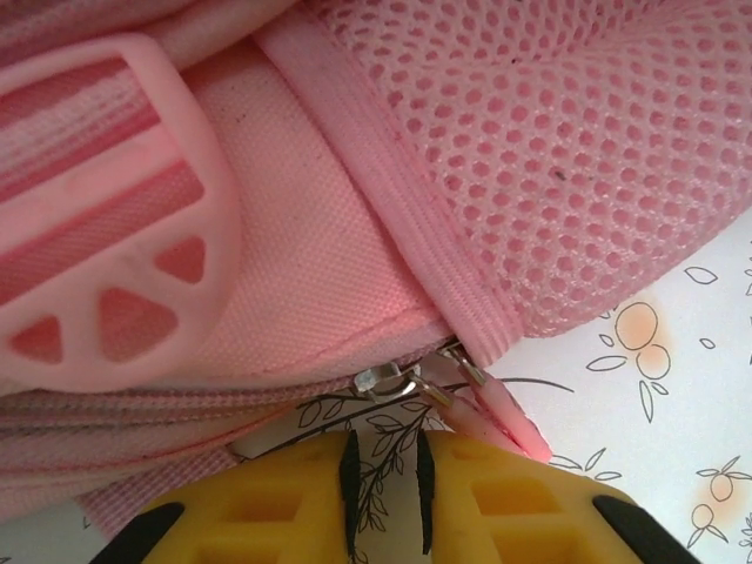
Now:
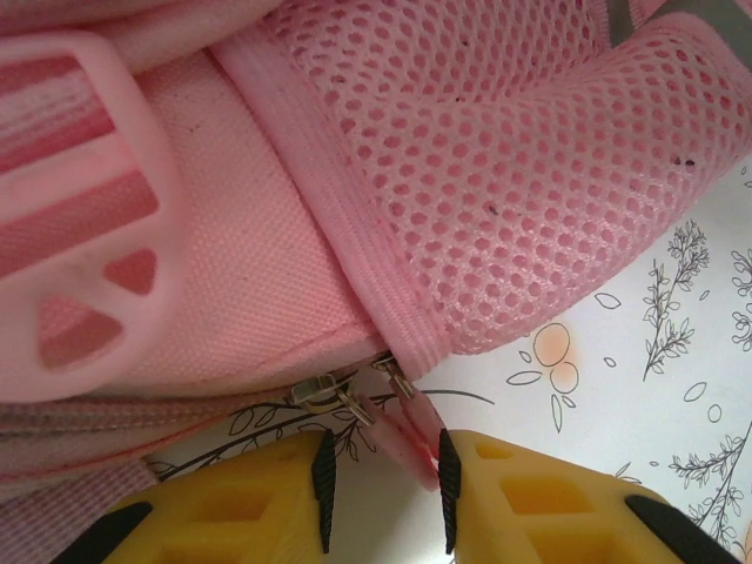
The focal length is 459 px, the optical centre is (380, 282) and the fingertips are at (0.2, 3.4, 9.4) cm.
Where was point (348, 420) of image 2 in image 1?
[417, 411]
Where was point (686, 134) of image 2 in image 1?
out of view
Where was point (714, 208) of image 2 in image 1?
out of view
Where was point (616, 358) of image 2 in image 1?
[714, 339]
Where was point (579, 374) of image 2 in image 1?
[671, 357]
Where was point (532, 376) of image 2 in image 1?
[616, 361]
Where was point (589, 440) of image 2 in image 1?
[686, 431]
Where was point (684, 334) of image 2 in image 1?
out of view
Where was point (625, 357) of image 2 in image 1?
[726, 338]
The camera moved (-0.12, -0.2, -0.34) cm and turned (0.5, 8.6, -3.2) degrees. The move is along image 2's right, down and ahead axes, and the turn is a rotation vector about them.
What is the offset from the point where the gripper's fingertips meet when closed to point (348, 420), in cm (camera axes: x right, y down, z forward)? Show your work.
In image 1: (417, 411)
Lens distortion: small
Without the rotation = (417, 411) rotated by (-0.5, -8.6, 3.2) degrees = (341, 415)
Disparity in x = 341 − 348 = -7 px, too small to triangulate
Depth ≈ 10.2 cm
Right of the camera = (x − centre x) × depth ÷ focal length = (348 − 380) × 10.2 ÷ 459 = -0.7 cm
Down from the camera = (y − centre y) × depth ÷ focal length = (420 − 282) × 10.2 ÷ 459 = 3.1 cm
From the fingertips = (right, down, depth) − fingertips = (-0.7, 3.1, 10.2) − (0.2, 3.4, 9.4) = (-0.9, -0.3, 0.8) cm
Between the fingers? maybe
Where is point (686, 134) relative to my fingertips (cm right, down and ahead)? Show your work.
In image 1: out of view, so can't triangulate
Depth ≈ 7.6 cm
Right of the camera = (x − centre x) × depth ÷ focal length = (686 − 380) × 7.6 ÷ 459 = 5.1 cm
Down from the camera = (y − centre y) × depth ÷ focal length = (134 − 282) × 7.6 ÷ 459 = -2.5 cm
From the fingertips = (right, down, depth) − fingertips = (5.1, -2.5, 7.6) − (0.2, 3.4, 9.4) = (4.9, -5.9, -1.8) cm
Between the fingers? no
